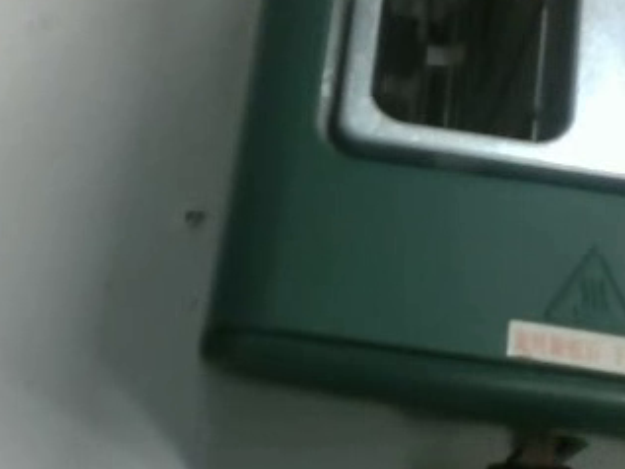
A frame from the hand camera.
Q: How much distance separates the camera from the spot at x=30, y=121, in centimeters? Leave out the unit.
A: 38.1
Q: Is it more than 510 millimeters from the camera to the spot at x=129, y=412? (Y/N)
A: N.
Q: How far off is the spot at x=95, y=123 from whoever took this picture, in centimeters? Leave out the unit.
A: 38.3
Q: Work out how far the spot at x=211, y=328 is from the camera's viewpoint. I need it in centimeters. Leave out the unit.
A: 19.8
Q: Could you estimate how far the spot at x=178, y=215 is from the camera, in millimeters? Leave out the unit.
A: 373
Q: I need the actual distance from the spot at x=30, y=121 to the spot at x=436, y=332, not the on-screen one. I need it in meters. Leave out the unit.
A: 0.224
